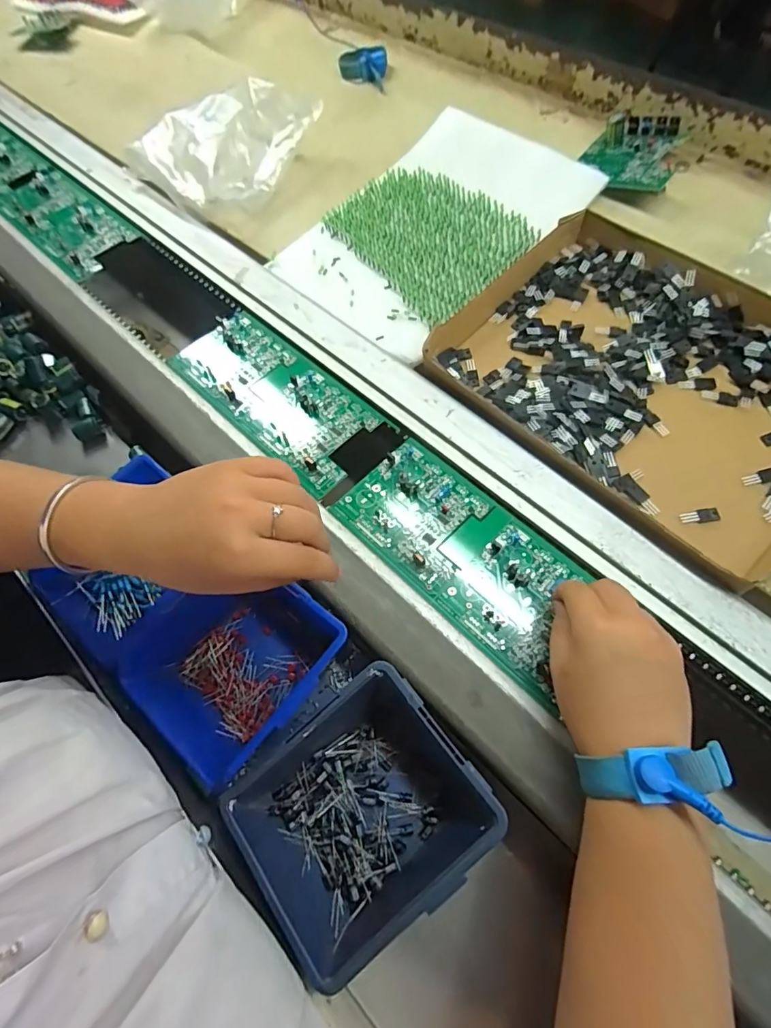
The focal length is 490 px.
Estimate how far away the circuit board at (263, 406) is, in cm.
43.5
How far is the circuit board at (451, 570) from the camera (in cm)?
36.1
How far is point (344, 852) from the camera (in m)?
0.273
